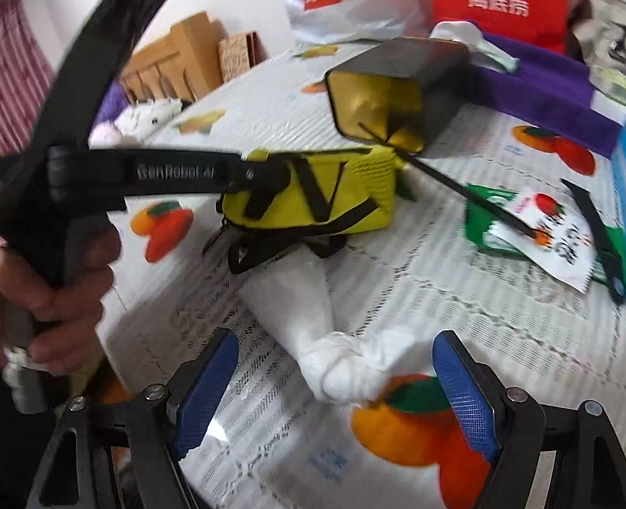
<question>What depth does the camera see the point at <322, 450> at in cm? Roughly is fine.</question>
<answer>Around 10 centimetres.</answer>
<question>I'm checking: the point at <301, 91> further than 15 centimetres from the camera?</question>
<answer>Yes.</answer>
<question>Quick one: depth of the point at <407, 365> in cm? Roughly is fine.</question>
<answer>Around 12 centimetres.</answer>
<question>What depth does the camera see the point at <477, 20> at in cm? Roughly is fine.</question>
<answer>Around 30 centimetres.</answer>
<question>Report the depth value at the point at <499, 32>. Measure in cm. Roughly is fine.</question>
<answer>Around 29 centimetres.</answer>
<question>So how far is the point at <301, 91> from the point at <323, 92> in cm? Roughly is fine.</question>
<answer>Around 3 centimetres.</answer>
